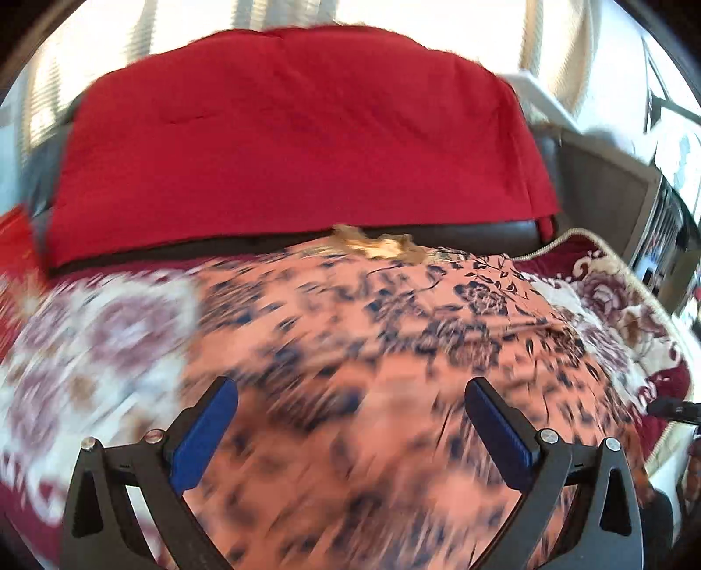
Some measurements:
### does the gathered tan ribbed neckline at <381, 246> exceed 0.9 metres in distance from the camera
nope

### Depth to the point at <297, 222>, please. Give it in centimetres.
It's 42.3 centimetres away.

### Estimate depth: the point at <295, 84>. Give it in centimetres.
Estimated at 39.3 centimetres.

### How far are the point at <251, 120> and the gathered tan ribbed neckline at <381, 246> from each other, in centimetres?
approx 33.6 centimetres

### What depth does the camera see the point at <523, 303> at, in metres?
The depth is 0.288 metres.

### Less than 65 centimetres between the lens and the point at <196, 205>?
yep

